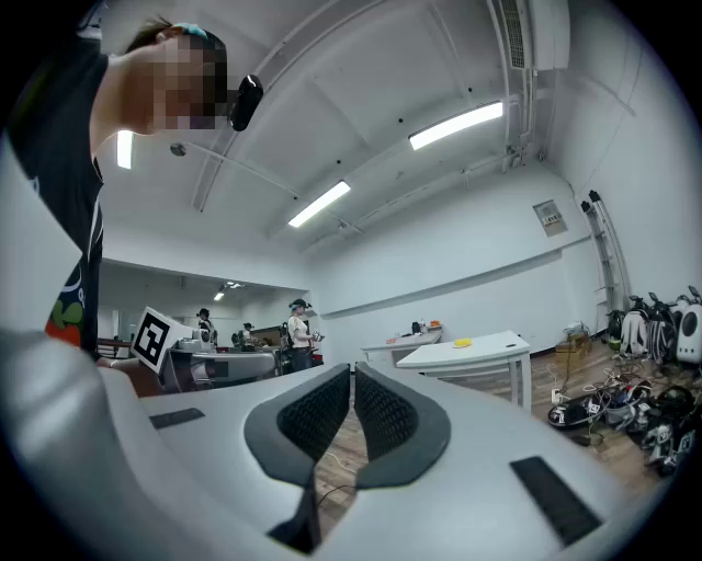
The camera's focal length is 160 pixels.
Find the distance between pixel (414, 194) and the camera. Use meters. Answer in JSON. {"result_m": 2.74}
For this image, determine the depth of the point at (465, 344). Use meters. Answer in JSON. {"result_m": 1.03}
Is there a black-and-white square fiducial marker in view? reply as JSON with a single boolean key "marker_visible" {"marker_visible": true}
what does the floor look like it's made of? Wood or wood-look planks
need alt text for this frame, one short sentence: Fisheye view from a gripper in a white-walled workshop, with people wearing head-mounted gear and equipment piled on the floor.
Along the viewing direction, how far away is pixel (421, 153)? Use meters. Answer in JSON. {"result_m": 2.11}
